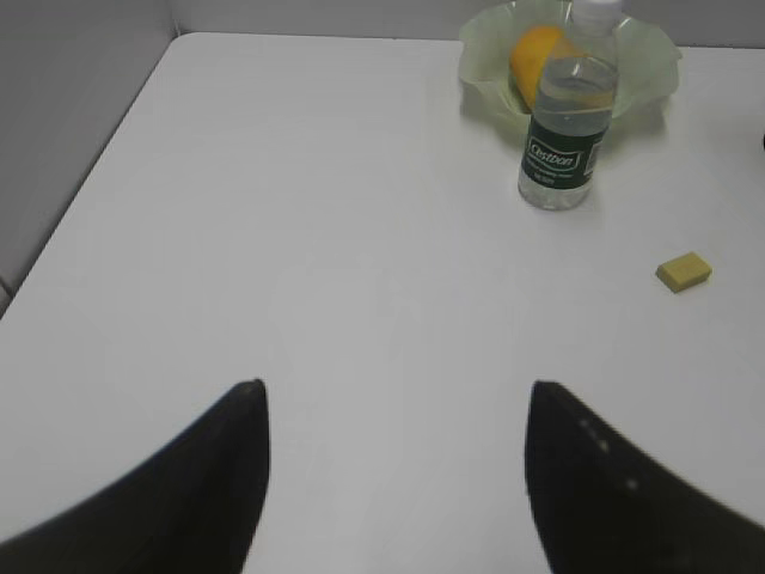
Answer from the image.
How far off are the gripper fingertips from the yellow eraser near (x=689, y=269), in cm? 39 cm
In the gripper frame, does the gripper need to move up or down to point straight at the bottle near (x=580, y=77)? up
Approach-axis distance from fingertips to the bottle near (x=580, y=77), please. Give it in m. 0.33 m
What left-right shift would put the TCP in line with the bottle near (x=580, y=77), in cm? right 13 cm
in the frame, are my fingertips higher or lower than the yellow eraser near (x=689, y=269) lower
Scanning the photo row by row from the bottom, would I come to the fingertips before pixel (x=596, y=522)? no
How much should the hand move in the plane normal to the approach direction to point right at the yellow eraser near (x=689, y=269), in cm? right 22 cm, then down 9 cm
